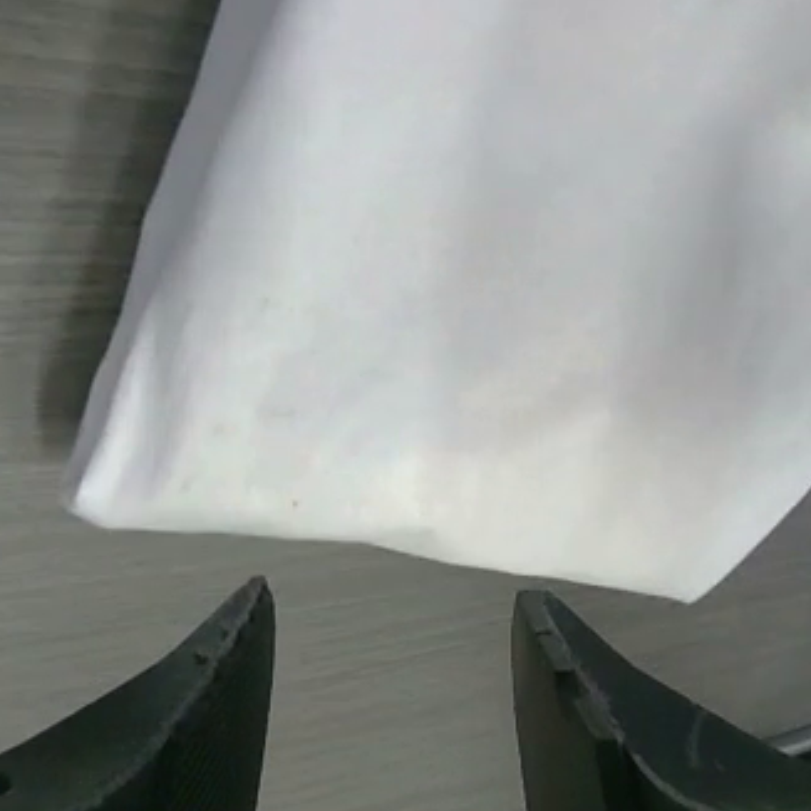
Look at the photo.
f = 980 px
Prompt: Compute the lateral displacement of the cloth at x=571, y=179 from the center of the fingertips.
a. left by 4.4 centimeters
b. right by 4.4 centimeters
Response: b

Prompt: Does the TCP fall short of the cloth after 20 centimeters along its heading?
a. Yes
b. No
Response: b

